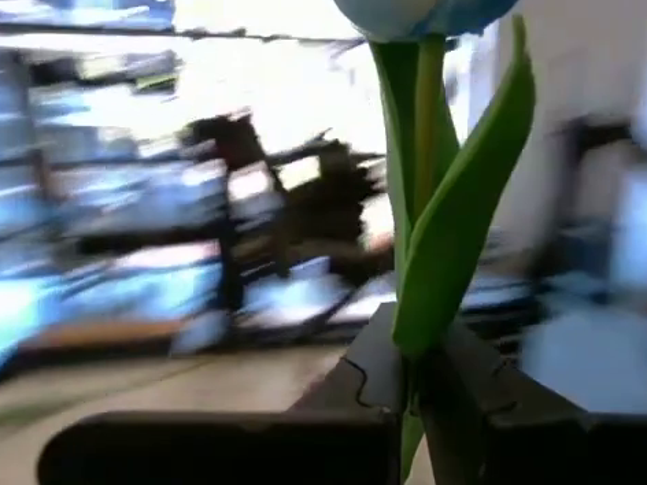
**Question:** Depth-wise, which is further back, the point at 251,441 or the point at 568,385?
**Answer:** The point at 568,385

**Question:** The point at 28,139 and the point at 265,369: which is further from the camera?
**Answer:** The point at 28,139

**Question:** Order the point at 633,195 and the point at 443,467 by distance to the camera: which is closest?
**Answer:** The point at 443,467

